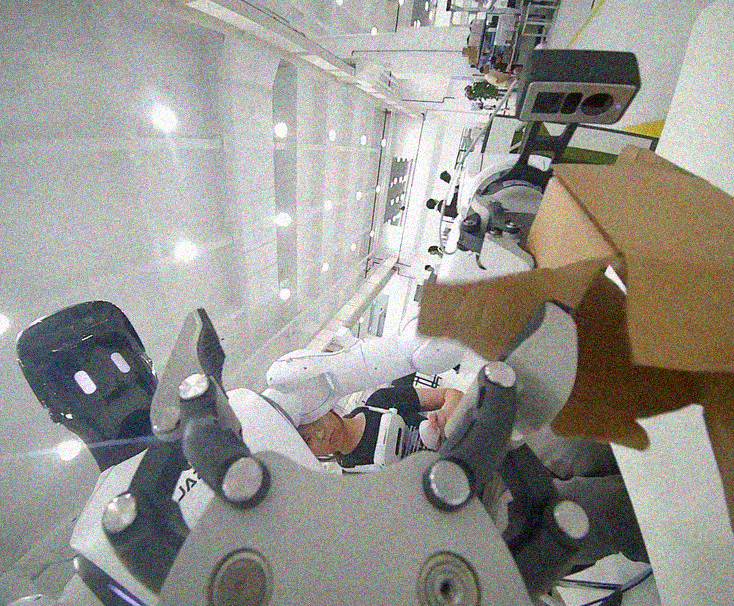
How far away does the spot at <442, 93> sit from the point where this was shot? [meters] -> 5.31 m.
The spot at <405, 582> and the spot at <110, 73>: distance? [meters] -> 4.62 m.
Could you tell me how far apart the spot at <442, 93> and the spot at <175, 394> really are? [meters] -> 6.78 m.
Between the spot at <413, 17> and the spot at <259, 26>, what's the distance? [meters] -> 3.36 m.
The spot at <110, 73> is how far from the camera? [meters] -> 2.76 m.
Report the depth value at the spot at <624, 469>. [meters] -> 0.31 m.
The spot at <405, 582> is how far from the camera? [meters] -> 0.04 m.
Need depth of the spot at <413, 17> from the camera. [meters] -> 4.96 m.
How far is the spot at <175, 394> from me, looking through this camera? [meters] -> 0.08 m.
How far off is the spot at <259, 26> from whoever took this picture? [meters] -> 3.39 m.
